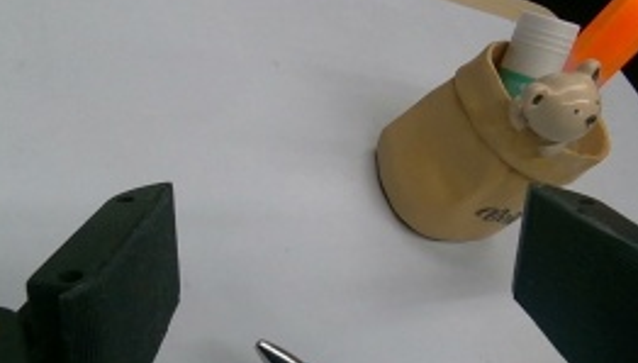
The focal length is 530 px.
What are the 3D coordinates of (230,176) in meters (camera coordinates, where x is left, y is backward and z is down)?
(0.037, -0.221, -0.002)

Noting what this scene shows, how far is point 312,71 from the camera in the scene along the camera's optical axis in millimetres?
294

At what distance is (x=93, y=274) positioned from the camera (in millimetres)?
70

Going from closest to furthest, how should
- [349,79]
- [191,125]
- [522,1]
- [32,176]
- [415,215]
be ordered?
[32,176] → [191,125] → [415,215] → [349,79] → [522,1]

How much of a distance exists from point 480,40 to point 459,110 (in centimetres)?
23.0

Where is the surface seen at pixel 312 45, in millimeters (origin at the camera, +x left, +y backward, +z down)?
(4, -308, -77)

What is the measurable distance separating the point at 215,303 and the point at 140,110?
0.086m

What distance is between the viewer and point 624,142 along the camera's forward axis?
1.586 ft

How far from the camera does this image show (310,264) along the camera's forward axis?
217 millimetres

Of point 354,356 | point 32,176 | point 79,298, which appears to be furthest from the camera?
point 354,356

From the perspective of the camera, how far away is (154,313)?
9.1 cm

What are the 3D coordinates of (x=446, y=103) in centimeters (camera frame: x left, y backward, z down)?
(-5.7, -24.0, -3.4)

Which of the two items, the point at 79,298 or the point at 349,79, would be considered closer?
the point at 79,298

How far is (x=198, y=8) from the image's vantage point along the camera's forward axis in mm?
273

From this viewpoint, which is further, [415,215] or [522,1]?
[522,1]

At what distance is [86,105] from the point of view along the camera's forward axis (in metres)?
0.203

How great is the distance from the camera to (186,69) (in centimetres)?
24.4

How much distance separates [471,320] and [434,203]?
0.059 meters

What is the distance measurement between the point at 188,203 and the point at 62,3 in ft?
0.346

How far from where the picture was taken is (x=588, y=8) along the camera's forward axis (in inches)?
50.94

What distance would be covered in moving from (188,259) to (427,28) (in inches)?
11.05

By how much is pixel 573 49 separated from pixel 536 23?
0.103 ft

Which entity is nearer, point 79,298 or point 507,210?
point 79,298
